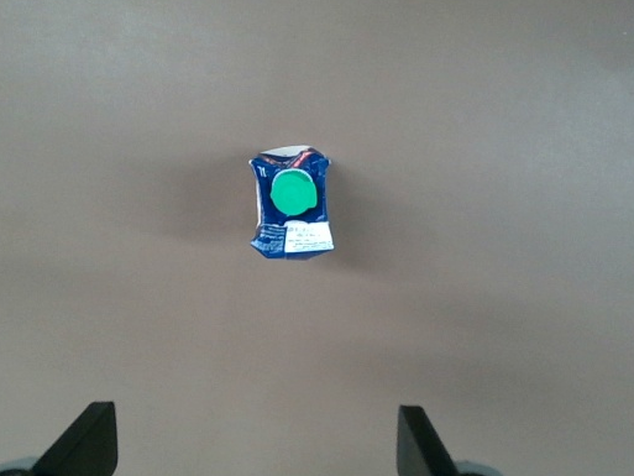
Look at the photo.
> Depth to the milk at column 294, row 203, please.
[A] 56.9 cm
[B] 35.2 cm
[B] 35.2 cm
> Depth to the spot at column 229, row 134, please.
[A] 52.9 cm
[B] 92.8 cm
[A] 52.9 cm
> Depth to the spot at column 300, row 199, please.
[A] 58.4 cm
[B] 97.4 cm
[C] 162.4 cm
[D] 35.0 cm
[D] 35.0 cm
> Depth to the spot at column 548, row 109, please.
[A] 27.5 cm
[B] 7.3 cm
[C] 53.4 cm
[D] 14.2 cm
[C] 53.4 cm
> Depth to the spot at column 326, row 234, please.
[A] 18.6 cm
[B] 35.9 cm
[B] 35.9 cm
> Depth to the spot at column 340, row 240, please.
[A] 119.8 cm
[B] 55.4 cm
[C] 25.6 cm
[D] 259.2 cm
[B] 55.4 cm
